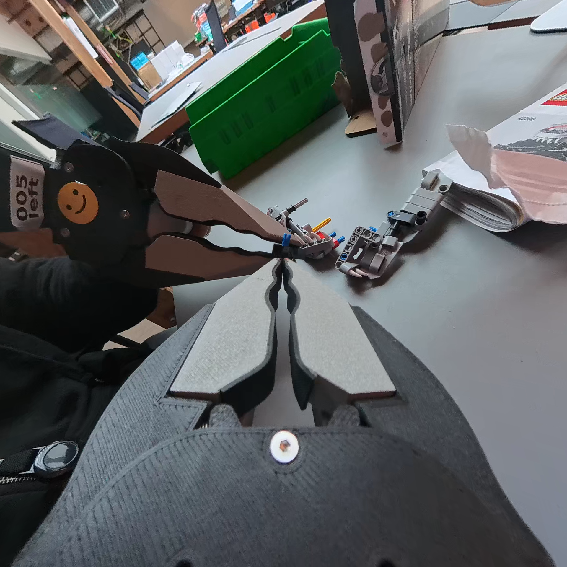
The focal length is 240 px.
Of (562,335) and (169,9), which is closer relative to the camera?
(562,335)

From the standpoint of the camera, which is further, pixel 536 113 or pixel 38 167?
pixel 536 113

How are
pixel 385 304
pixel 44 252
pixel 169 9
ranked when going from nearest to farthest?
pixel 385 304 < pixel 44 252 < pixel 169 9

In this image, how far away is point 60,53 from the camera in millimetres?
4521

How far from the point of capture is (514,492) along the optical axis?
4.22 inches

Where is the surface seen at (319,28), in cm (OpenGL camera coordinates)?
(6.2, 44.0, -41.0)

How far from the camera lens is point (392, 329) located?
171 millimetres

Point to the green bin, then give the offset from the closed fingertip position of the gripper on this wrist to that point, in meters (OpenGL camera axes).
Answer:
(260, 101), offset (-0.036, 0.278, -0.229)

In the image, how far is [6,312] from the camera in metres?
0.287

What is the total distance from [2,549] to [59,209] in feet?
0.801

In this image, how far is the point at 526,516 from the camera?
0.102 metres

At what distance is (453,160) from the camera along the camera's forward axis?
8.24 inches

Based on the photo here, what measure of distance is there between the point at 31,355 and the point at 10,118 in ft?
16.648

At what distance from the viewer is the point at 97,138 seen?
190.97 inches

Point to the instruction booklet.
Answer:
(478, 196)

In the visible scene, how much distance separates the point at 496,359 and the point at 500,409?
0.026 metres

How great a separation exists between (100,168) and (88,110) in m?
6.925

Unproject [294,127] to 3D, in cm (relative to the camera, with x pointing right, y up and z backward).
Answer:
(1.9, 28.1, -42.7)

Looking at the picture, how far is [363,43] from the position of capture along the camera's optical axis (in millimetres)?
226
